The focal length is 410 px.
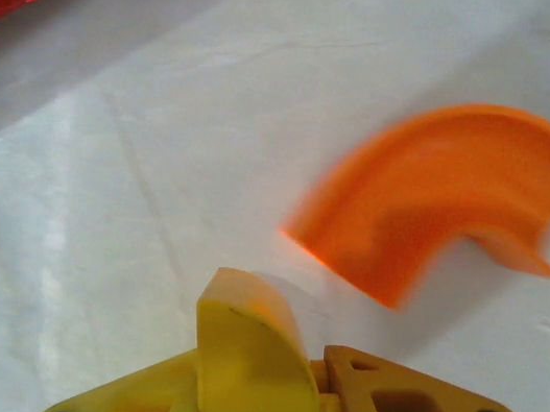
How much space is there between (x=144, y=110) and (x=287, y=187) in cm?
4.2

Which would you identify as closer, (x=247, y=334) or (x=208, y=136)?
(x=247, y=334)

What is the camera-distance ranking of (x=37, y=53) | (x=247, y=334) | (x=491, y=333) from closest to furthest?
1. (x=247, y=334)
2. (x=37, y=53)
3. (x=491, y=333)

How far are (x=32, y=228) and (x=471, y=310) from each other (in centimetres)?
12.4

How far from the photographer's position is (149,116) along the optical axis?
0.105 m

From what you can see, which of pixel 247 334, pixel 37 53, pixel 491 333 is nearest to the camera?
pixel 247 334

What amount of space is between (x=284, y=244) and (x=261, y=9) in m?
0.063

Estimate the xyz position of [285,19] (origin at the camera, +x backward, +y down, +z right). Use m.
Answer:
(-0.111, -0.050, 0.003)

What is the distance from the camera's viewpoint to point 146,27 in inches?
4.12

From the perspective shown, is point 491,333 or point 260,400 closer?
point 260,400

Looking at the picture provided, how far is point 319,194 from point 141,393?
61 millimetres

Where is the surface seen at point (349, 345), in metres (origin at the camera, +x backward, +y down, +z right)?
(-0.116, 0.040, 0.021)

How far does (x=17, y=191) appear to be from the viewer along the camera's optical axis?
0.328 ft

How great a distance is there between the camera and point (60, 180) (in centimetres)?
10.2

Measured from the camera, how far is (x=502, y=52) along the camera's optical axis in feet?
0.400

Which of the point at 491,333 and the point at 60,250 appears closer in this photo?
the point at 60,250

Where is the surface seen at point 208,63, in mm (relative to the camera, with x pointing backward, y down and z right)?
(-107, -37, -17)

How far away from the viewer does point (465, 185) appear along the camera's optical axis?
0.345 feet

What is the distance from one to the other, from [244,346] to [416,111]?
0.085 m

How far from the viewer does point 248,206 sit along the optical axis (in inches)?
4.33

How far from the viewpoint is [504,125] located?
0.347 ft

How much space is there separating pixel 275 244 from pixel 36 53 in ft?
0.253

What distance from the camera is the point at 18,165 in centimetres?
10.0
